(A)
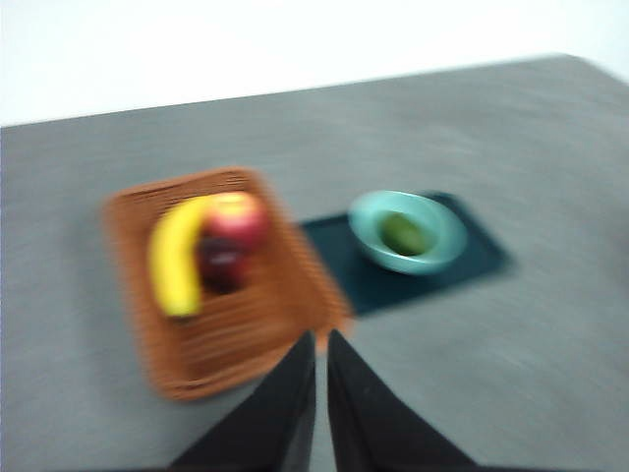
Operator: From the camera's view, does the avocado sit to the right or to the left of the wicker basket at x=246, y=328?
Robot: right
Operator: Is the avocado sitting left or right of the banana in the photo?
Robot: right
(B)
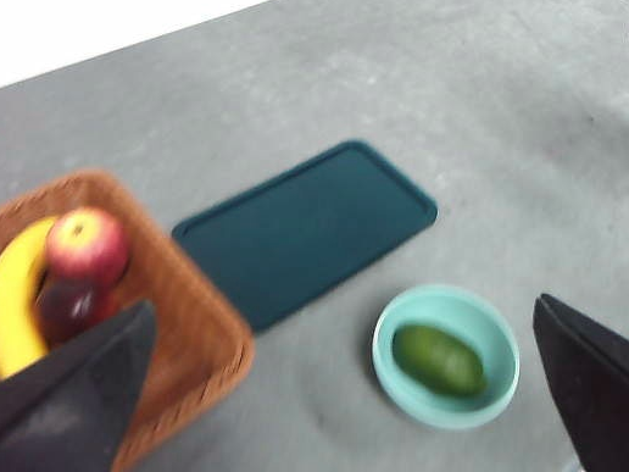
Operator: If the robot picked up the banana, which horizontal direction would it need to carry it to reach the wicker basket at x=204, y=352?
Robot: right
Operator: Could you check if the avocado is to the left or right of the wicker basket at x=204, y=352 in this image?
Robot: right
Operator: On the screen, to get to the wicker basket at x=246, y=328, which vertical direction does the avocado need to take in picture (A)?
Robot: down
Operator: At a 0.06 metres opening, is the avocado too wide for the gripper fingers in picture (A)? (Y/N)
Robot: N
